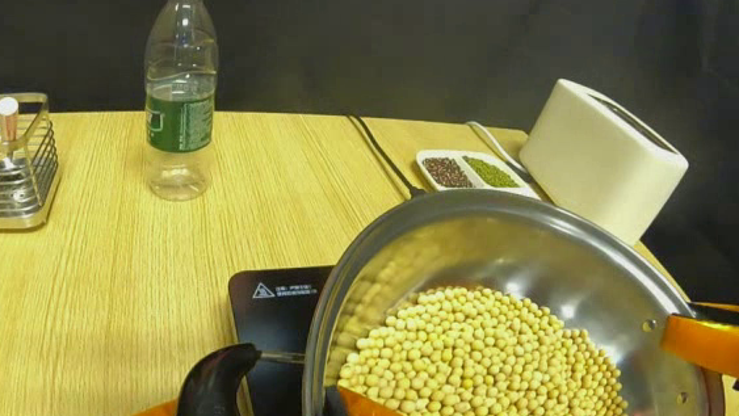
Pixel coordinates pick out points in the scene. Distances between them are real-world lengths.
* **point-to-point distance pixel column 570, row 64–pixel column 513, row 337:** 79 centimeters.
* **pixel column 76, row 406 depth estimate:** 19 centimeters.
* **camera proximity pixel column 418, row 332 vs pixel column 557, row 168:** Pixel column 418, row 332.
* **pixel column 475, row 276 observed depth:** 27 centimeters.
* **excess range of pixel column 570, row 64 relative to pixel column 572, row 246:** 53 centimeters.
